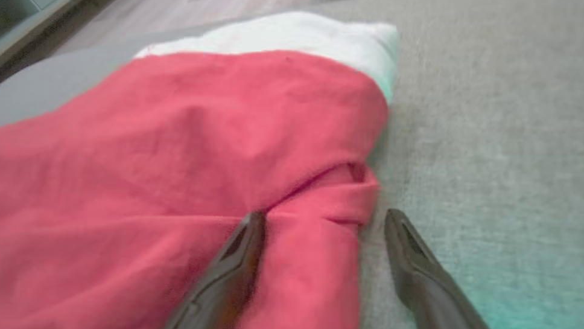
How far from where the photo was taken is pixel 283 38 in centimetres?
11.7

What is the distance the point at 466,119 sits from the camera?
4.52 inches

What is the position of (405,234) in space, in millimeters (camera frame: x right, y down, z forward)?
(35, 21, 87)

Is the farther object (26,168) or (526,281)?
(26,168)

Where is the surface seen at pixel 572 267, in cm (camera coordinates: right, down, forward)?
(7.7, 2.8, 7.1)

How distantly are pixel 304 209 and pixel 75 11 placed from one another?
2.644 meters

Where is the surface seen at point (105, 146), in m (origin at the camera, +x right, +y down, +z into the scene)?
(-0.062, -0.006, 0.105)

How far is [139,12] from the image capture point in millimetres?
1709

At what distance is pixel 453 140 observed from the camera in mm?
110

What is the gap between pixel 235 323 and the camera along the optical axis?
2.93 inches

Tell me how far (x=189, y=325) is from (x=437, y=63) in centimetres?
14.9

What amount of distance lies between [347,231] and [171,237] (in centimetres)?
5.1

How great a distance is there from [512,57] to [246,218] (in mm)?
138

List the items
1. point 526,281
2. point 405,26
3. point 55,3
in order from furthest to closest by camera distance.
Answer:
1. point 55,3
2. point 405,26
3. point 526,281

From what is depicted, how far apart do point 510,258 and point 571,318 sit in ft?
0.066

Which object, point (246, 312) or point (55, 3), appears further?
point (55, 3)

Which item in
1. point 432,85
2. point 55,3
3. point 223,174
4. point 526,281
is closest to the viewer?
point 526,281

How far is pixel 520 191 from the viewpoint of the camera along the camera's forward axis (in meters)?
0.089

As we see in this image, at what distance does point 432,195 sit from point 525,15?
0.431 feet

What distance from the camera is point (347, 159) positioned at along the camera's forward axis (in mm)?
92

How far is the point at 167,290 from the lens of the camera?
0.266 feet

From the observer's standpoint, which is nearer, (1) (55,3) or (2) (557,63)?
(2) (557,63)

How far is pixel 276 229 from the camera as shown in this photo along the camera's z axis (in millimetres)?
90
